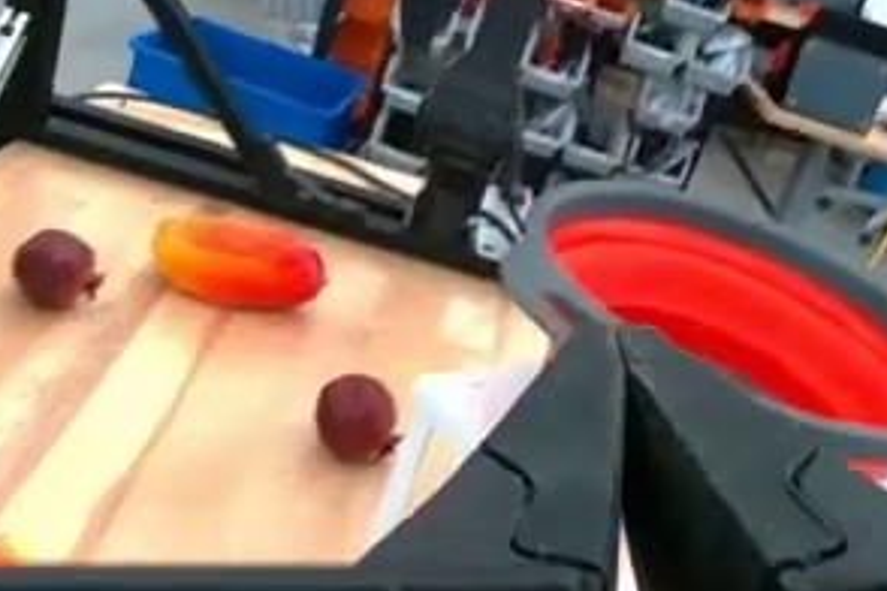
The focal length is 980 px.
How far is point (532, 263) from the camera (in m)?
0.37
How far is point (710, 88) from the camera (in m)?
2.49
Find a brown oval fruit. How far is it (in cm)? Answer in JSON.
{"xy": [58, 272], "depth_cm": 60.0}
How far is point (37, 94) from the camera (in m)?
0.80
